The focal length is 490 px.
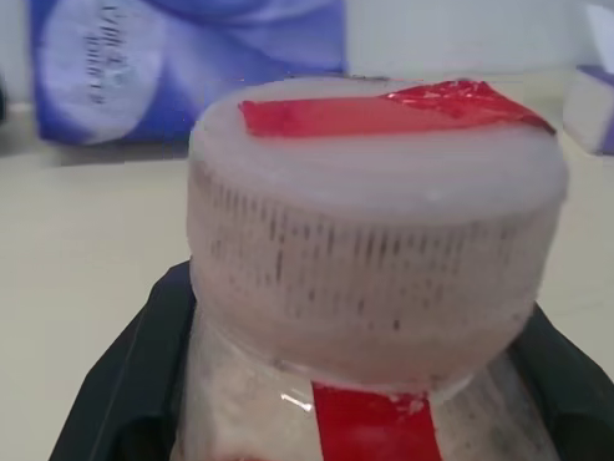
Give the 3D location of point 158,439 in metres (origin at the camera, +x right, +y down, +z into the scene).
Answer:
(-0.018, 0.026, 0.060)

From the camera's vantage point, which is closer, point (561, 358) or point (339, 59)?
point (561, 358)

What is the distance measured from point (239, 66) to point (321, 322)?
34.2 centimetres

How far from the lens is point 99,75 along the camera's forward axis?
1.096 feet

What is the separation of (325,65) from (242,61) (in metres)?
0.067

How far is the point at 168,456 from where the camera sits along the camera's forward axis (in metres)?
0.062

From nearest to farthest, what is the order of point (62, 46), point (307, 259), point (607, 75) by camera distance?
point (307, 259) → point (62, 46) → point (607, 75)

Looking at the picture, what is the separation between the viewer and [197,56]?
35.6 centimetres

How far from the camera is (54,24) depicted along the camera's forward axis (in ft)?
1.049

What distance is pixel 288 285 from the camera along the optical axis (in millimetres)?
57

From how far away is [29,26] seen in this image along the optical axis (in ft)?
1.037

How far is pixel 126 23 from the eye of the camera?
1.099ft

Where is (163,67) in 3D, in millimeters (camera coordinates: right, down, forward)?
(-103, -117, 349)

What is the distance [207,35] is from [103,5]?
0.238 feet

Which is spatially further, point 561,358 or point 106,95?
point 106,95

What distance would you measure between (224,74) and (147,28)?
2.46 inches

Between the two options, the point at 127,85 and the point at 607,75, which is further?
the point at 607,75

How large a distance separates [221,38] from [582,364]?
34.5 centimetres

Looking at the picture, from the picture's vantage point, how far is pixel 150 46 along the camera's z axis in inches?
13.50

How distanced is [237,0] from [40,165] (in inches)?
7.58

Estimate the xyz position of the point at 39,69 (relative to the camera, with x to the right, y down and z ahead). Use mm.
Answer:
(-180, -109, 321)

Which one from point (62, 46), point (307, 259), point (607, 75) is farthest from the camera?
point (607, 75)

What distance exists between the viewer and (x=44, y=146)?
0.387 meters
